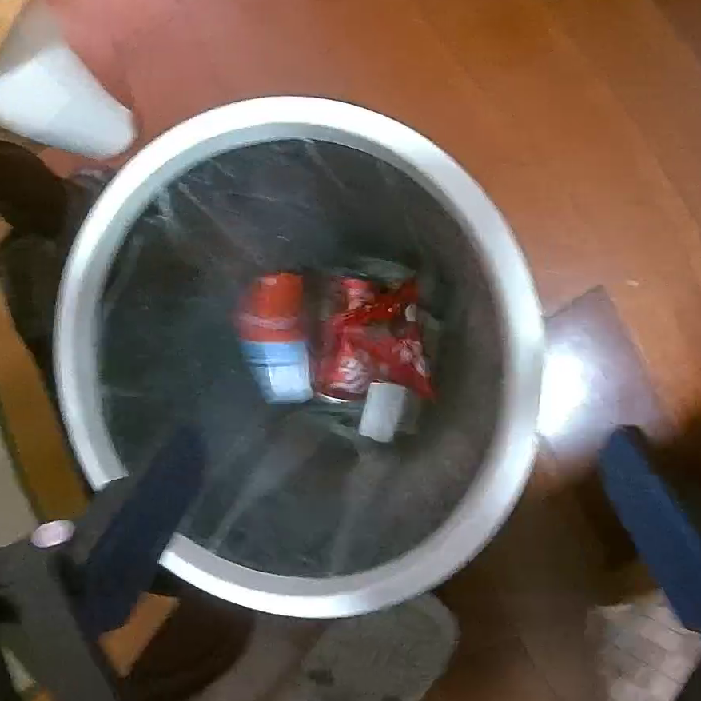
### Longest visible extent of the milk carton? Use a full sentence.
Judging from the image, the milk carton is about 4.0 in long.

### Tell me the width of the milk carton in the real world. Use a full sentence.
To grasp the milk carton, the gripper must open about 2.1 in.

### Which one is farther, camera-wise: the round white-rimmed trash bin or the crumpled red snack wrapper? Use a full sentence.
Depth comparison of the round white-rimmed trash bin and the crumpled red snack wrapper: the farther is the crumpled red snack wrapper.

